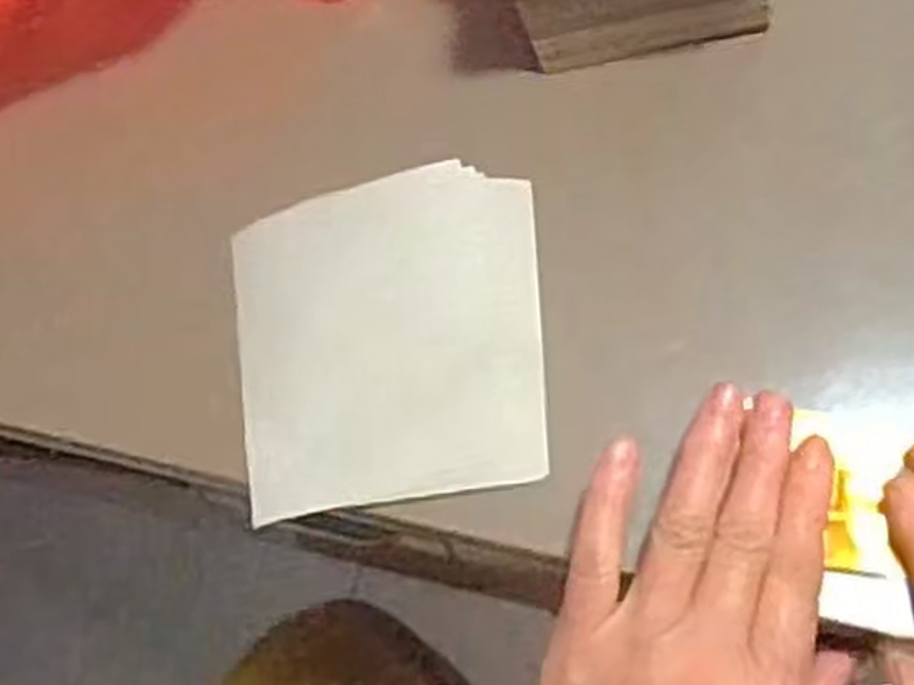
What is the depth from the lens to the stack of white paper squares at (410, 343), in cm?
38.9
